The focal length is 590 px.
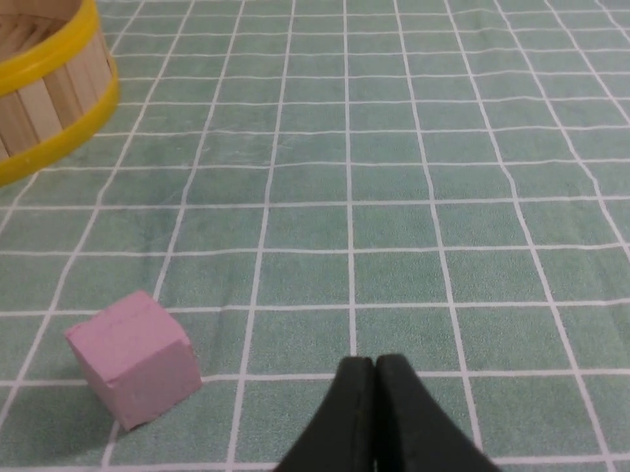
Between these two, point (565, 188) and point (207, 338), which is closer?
point (207, 338)

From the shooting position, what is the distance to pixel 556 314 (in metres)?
0.264

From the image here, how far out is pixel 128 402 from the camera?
0.216m

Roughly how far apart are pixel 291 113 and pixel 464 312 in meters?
0.198

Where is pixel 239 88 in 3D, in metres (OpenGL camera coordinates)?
(-0.054, 0.106, -0.431)

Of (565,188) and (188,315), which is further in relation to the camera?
(565,188)

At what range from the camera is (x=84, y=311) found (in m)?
0.277

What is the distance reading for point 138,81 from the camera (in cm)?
44.1

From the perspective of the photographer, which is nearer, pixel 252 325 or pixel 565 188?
pixel 252 325

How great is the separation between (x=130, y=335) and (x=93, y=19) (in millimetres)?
244

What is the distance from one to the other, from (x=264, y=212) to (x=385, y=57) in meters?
0.203

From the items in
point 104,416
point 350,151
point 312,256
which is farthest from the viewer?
point 350,151

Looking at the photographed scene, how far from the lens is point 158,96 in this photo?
42.6 cm

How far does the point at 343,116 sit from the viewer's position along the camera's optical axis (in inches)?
15.68

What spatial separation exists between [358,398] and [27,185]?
1.041ft

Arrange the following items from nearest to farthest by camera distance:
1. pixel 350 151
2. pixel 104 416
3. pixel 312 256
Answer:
pixel 104 416 → pixel 312 256 → pixel 350 151

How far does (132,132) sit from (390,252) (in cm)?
19.7

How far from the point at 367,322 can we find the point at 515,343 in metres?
0.064

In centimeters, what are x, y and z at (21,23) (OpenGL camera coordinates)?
(-21.9, 15.9, -45.5)

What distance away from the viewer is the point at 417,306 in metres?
0.270

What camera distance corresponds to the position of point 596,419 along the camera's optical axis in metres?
0.225

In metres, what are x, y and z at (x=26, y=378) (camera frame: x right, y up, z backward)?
(-0.119, -0.059, -0.250)

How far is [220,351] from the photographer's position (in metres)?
0.256
